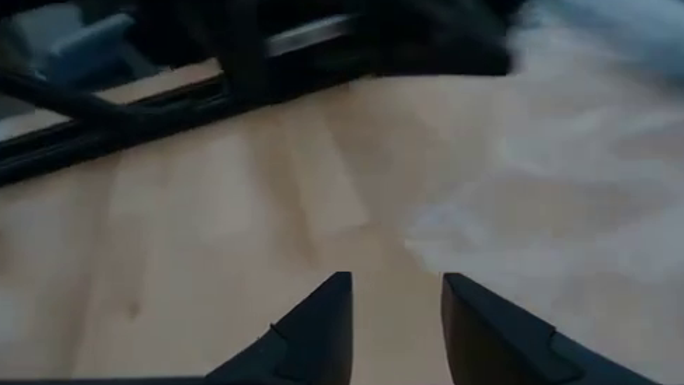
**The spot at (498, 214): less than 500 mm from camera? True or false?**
true

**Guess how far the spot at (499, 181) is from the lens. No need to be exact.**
345 mm

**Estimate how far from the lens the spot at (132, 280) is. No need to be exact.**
340 mm

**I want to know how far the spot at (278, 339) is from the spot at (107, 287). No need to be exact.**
320 mm

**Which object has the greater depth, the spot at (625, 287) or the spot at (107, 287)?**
the spot at (107, 287)

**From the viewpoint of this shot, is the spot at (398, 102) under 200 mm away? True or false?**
false

